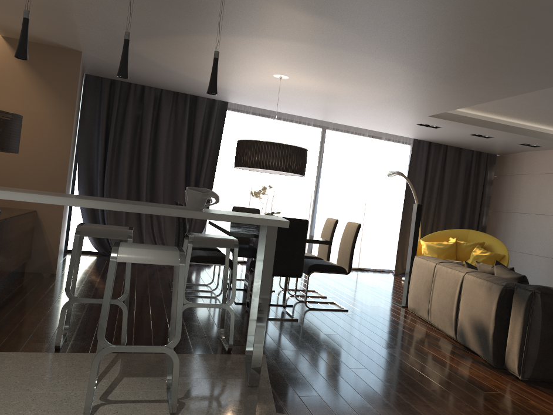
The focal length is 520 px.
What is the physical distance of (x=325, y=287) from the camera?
7.06m

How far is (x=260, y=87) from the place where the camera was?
21.6 ft

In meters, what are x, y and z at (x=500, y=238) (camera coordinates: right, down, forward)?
(4.22, 0.58, 9.36)

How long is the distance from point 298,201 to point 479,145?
3.38 m

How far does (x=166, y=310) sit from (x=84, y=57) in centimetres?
333

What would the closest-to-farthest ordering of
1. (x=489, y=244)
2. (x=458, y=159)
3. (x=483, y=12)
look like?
(x=483, y=12) → (x=489, y=244) → (x=458, y=159)

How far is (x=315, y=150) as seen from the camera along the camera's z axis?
8959 millimetres

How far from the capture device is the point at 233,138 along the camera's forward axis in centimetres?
852

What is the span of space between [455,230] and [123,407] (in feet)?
22.0

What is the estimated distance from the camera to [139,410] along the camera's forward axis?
2.65 metres

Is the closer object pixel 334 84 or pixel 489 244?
pixel 334 84

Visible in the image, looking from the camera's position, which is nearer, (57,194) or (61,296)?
(57,194)

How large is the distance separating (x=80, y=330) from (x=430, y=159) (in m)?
7.12

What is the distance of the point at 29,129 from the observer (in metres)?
5.95

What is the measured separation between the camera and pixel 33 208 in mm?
5998

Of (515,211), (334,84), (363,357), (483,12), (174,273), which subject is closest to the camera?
(174,273)

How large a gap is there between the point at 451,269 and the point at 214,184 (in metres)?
4.54

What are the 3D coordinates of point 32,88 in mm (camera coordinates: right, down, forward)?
(-2630, -1288, 5942)

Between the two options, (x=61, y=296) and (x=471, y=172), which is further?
(x=471, y=172)

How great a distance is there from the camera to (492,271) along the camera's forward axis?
15.3 feet

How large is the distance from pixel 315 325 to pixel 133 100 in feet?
15.3

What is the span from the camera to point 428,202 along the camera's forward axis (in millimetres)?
9496

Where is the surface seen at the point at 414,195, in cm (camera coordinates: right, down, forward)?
(227, -20, 833)
